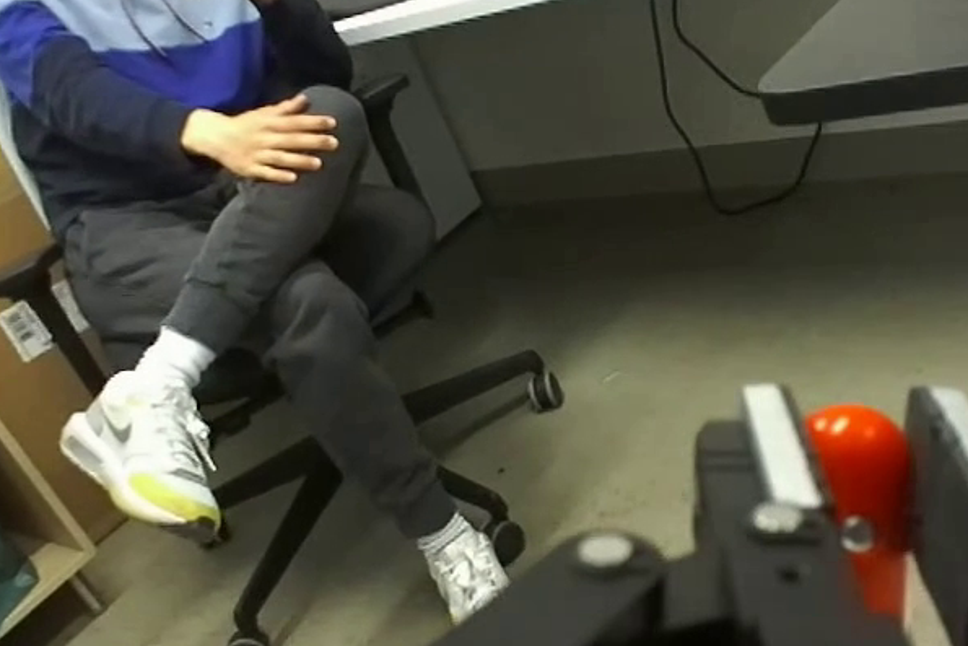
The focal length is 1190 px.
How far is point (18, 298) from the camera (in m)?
1.765
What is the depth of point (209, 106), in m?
1.814
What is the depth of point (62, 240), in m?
1.771
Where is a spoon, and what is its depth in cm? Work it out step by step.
Location: (866, 472)
Edge pixels: (845, 404), (905, 577)
Size in the image = sqrt((905 - 845)^2 + (577 - 404)^2) = 183 px
Real size ≈ 2.6 cm
Depth = focal length * real size / size in the image = 1190 * 2.6 / 183 = 16.9 cm
